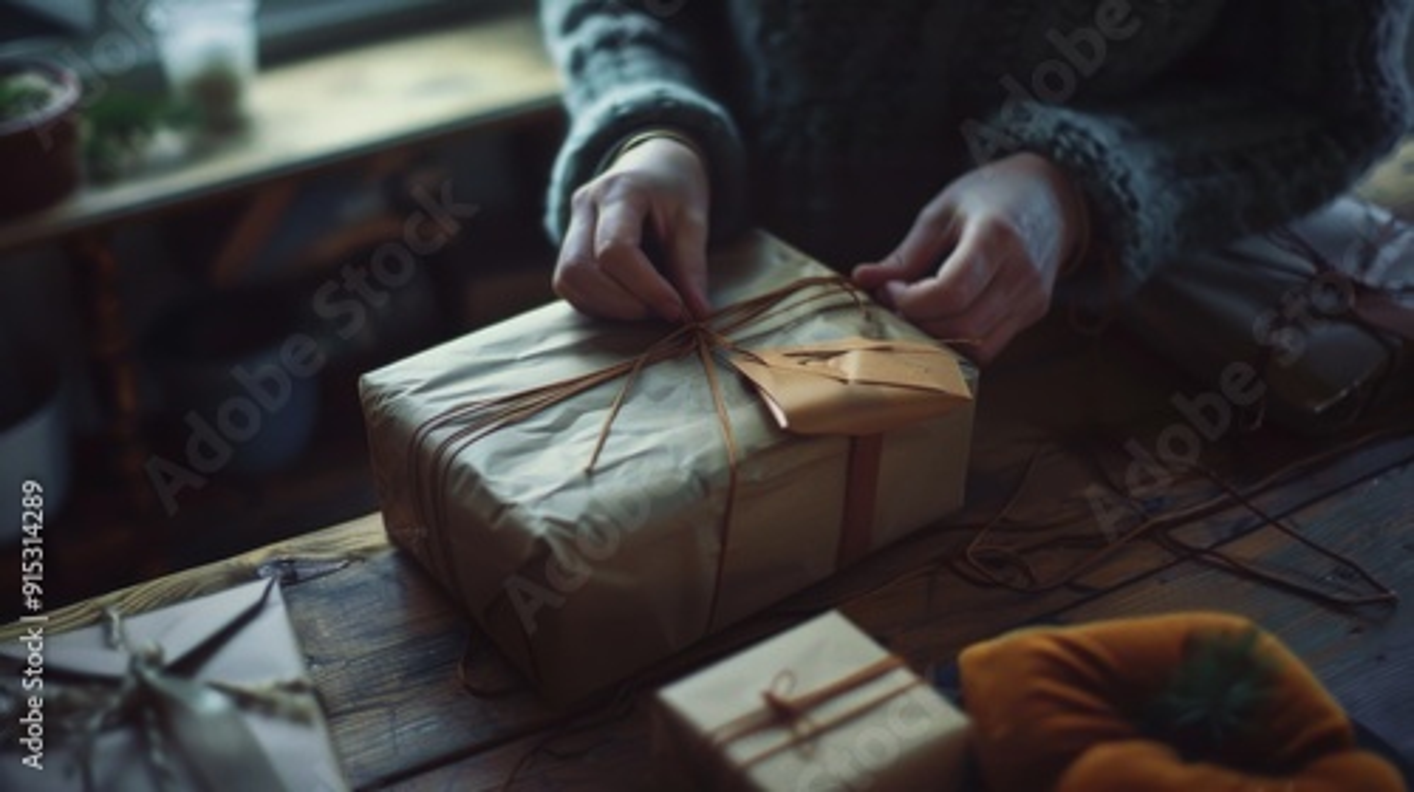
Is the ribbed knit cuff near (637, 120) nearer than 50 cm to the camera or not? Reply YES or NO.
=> NO.
